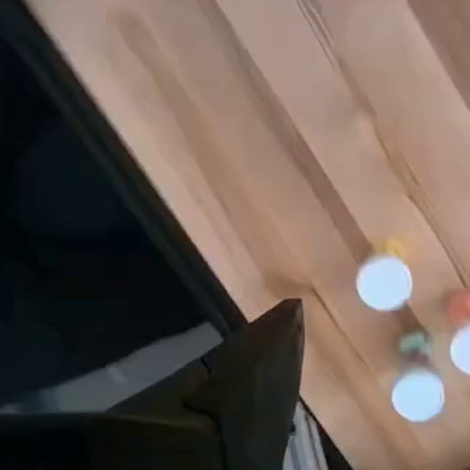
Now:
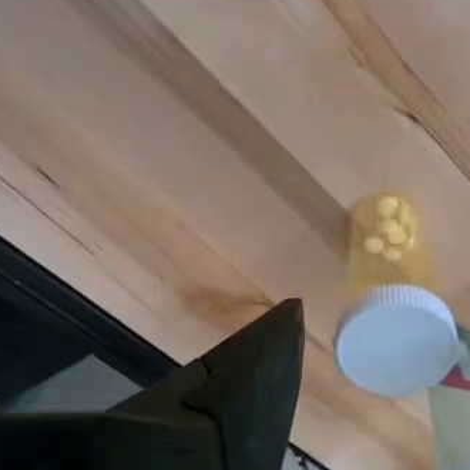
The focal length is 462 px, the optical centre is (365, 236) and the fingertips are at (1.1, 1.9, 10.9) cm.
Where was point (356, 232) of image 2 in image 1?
[373, 256]
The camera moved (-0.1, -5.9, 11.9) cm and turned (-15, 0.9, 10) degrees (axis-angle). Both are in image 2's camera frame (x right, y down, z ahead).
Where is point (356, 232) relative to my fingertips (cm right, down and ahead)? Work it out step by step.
In image 1: (373, 256)
Lens distortion: small
Without the rotation = (373, 256) rotated by (15, -0.9, -10) degrees = (359, 133)
Disparity in y = 133 - 232 = -99 px
Pixels from centre = 133 - 236 = -103 px
Depth = (focal length * move down - pixels from centre * move ahead) / disparity = (462 * (-5.9) - (-103) * 11.9) / (-99) = (-2725.8 - (-1225.7)) / (-99) = -1500.1 / (-99) = 15.2 cm
Right of the camera = (x - centre x) * depth / focal length = (356 - 365) * 15.2 / 462 = -0.3 cm
Down from the camera = (y - centre y) * depth / focal length = (232 - 236) * 15.2 / 462 = -0.1 cm
Offset = (right, down, depth) - fingertips = (-0.3, -0.1, 15.2) - (1.1, 1.9, 10.9) = (-1.4, -2.0, 4.3) cm
Would closing now pinch that exact spot? no
